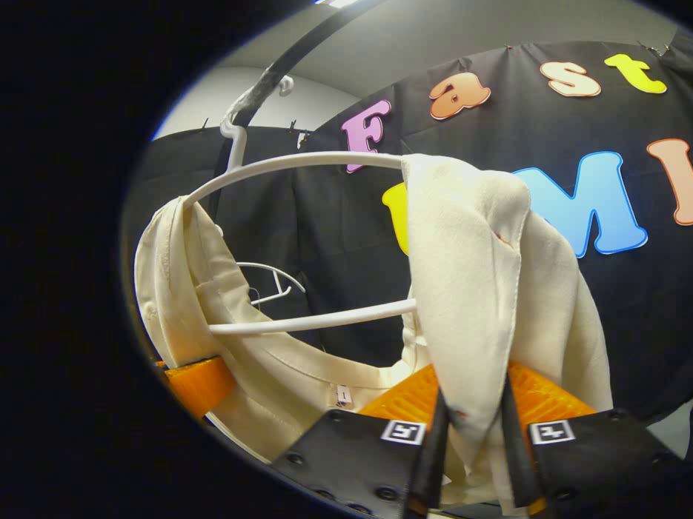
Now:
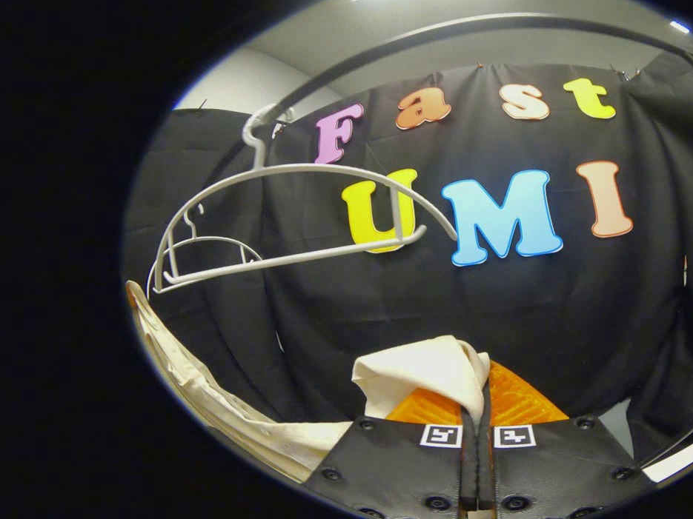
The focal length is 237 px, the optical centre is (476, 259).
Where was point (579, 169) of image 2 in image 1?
[650, 148]
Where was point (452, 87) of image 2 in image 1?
[485, 71]
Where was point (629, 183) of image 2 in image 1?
out of view
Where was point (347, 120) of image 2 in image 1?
[375, 118]
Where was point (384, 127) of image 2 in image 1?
[418, 120]
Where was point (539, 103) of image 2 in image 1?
[587, 79]
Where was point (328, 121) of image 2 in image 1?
[354, 121]
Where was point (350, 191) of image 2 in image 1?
[390, 194]
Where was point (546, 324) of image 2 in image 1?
[629, 330]
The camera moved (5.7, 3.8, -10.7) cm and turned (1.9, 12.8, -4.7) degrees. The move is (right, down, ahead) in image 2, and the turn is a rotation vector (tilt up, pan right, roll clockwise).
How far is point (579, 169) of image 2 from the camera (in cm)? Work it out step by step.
Same point in image 1: (650, 148)
Lens distortion: too large to triangulate
Depth ~ 68.9 cm
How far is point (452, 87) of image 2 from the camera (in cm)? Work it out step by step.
Same point in image 1: (485, 71)
Lens distortion: too large to triangulate
Depth ~ 71.7 cm
